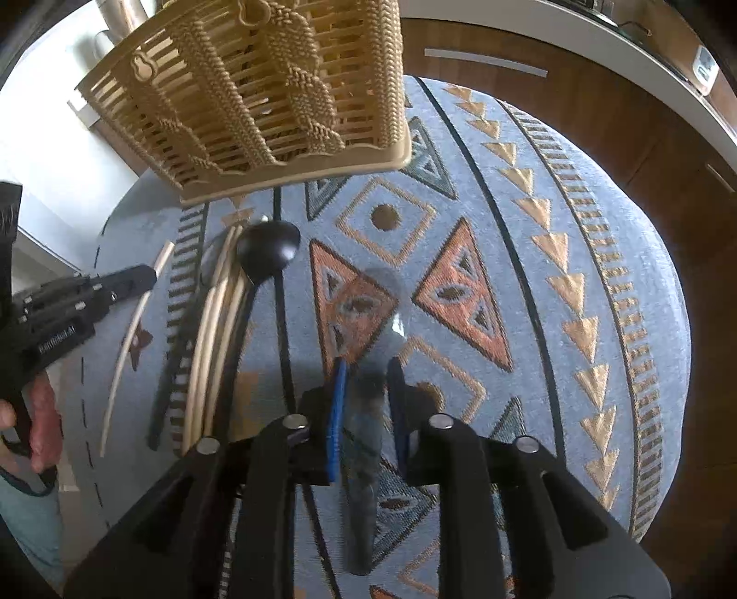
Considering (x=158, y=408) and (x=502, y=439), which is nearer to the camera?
(x=502, y=439)

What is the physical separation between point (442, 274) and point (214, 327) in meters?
0.126

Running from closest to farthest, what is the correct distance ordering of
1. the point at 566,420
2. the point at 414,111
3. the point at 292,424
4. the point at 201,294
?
the point at 292,424, the point at 566,420, the point at 201,294, the point at 414,111

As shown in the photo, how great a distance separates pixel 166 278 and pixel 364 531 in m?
0.194

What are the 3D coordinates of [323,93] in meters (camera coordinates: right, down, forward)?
(-0.022, -0.107, 0.118)

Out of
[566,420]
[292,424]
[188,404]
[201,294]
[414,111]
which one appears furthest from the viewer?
[414,111]

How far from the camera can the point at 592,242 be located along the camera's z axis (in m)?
0.133

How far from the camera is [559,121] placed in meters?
0.256

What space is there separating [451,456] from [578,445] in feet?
0.319

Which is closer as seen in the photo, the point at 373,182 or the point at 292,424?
the point at 292,424

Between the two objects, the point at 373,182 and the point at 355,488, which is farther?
the point at 373,182

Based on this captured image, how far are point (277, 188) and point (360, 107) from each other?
0.077 metres

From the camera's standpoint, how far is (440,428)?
0.248 ft

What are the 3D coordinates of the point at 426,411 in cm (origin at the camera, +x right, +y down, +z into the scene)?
(2.0, 3.6, 8.7)

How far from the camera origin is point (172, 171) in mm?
154

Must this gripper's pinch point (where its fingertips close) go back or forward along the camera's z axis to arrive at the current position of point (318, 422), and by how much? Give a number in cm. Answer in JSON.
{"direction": "back", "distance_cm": 4.6}

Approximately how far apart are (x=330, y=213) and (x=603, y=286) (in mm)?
168

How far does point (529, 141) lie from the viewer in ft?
0.531

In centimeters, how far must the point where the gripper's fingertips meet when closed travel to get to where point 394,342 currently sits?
2.1

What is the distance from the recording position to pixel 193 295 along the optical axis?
153mm

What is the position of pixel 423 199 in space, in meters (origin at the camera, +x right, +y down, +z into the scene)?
(0.033, -0.058, 0.154)

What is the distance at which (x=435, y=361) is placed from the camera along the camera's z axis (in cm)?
12.2

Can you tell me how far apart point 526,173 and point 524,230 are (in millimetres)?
50

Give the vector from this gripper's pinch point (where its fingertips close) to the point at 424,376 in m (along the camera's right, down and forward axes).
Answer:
(0.025, -0.003, -0.008)

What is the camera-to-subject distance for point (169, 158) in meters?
0.143

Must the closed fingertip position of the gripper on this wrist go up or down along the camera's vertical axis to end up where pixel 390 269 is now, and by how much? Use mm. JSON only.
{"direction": "up", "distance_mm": 52}

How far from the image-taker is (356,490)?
10.8cm
